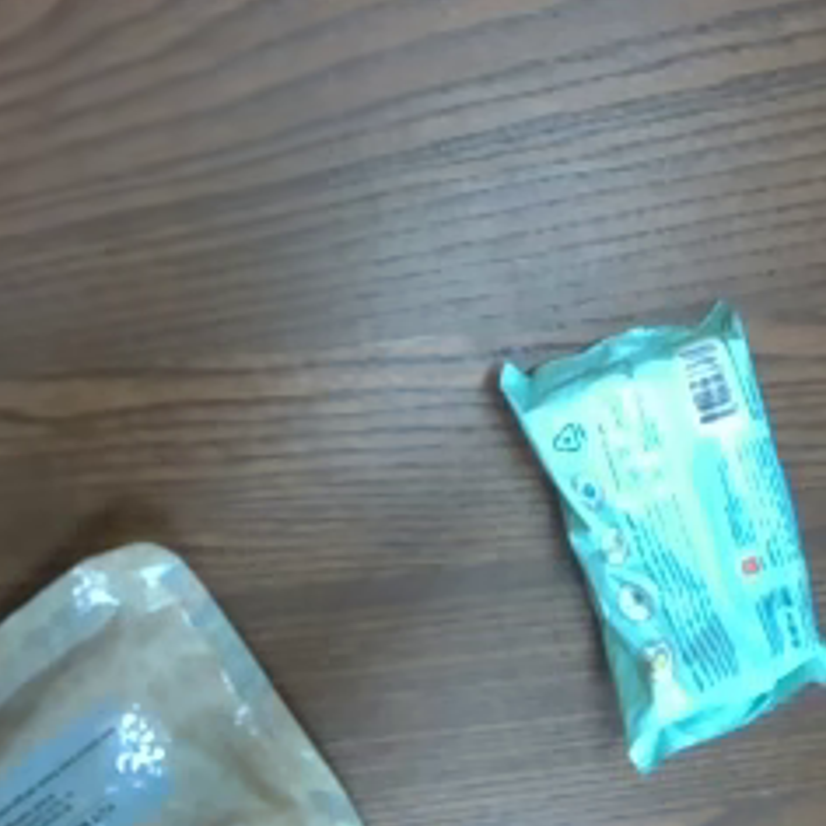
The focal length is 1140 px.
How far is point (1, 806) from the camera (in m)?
0.31
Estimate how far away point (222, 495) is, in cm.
34.5
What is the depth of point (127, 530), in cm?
34.0
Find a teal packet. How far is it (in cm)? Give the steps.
Location: (673, 530)
Opposite edges: (612, 334), (751, 723)
Apparent size = √((751 − 612)² + (723 − 334)²) = 413 px
Actual size ≈ 12.9 cm
Distance from the camera = focal length × actual size / apparent size = 1140 × 12.9 / 413 = 35.6 cm
